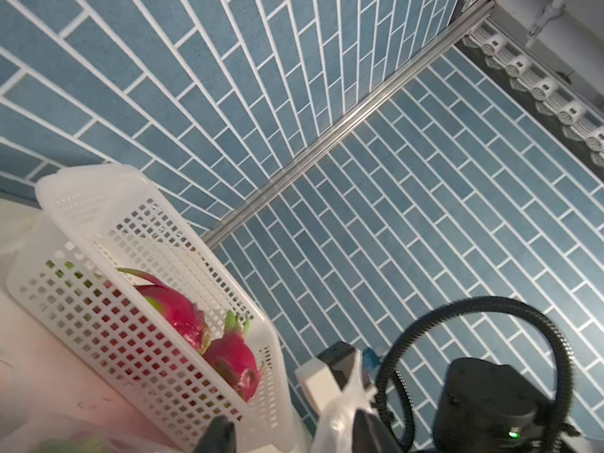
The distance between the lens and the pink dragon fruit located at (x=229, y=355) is 39.9 cm.
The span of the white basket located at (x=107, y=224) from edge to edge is 32.9 cm.
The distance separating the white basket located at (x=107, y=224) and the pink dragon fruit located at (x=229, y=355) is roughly 25.7 cm.
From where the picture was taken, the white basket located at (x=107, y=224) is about 48.1 cm away.
